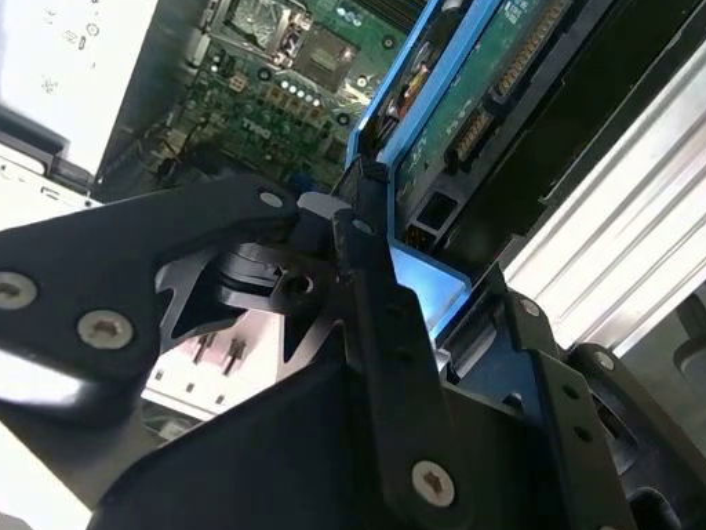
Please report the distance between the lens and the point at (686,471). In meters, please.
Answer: around 0.093 meters
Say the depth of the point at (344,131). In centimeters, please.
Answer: around 47.5 centimeters
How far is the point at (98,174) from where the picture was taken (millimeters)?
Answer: around 359 millimeters
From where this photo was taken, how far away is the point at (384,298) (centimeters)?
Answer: around 9.2 centimeters
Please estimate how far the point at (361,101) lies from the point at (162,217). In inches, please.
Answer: around 15.4 inches
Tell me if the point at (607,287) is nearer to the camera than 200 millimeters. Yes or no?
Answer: no
